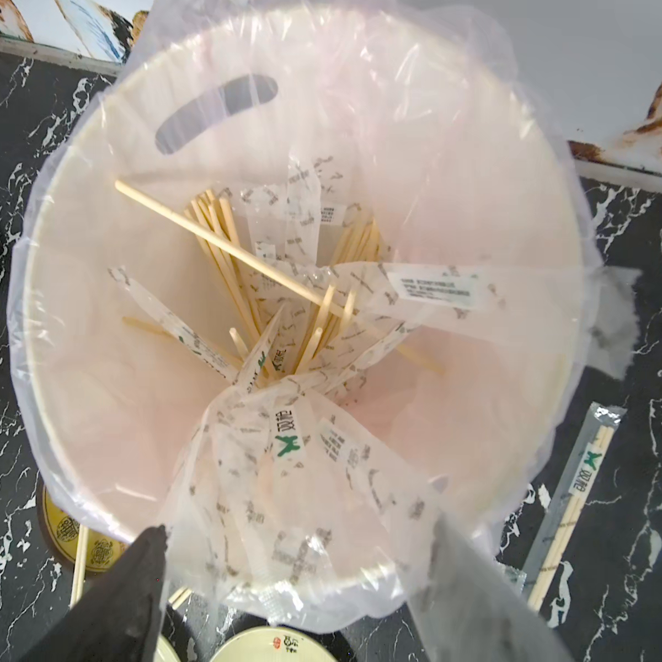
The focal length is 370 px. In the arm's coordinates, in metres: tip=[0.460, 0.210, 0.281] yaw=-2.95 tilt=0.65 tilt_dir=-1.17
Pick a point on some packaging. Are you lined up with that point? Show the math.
Packaging: at (338, 113)
Where the gripper would land if it went straight down: (348, 442)
Offset right in the picture ≈ 0.004 m
Offset up in the picture ≈ 0.153 m
Picture right, in the arm's axes = (cos(yaw), sin(yaw)) = (cos(-2.95), sin(-2.95)) = (-0.982, -0.190)
Picture up, in the arm's axes = (-sin(yaw), cos(yaw)) = (0.190, -0.982)
Move = offset right × picture right + offset up × picture up = 0.004 × (-0.982, -0.190) + 0.153 × (0.190, -0.982) = (0.025, -0.151) m
Goal = tip + move = (0.460, 0.210) + (0.025, -0.151) = (0.485, 0.059) m
Length of the move = √(0.025² + (-0.151)²) = 0.153 m
Lined up (within 0.02 m)? 0.153 ≥ 0.02, so no
